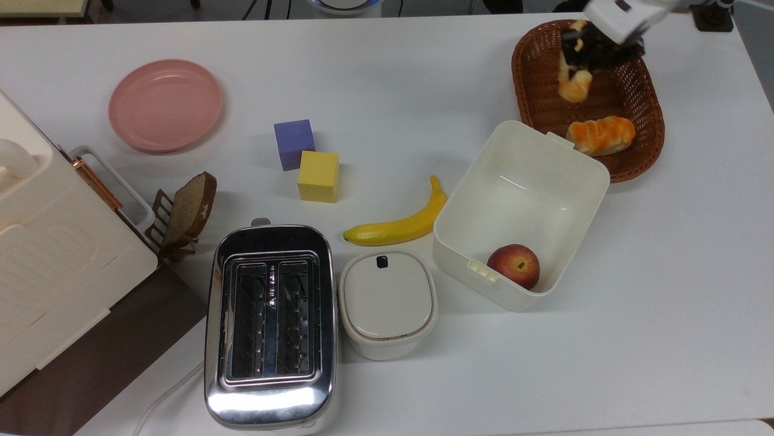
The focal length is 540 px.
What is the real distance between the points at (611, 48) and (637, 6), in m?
0.133
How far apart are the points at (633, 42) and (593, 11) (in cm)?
11.0
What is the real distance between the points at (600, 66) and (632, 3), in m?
0.174
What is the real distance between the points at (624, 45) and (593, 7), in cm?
10.8
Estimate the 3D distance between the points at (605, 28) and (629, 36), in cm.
7.9
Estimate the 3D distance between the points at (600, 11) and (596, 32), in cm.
9.1
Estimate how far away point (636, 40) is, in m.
0.745
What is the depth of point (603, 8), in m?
0.669
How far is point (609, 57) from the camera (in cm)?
80.8
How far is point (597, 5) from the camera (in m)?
0.672
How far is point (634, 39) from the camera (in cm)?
74.0
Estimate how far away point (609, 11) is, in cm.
66.8
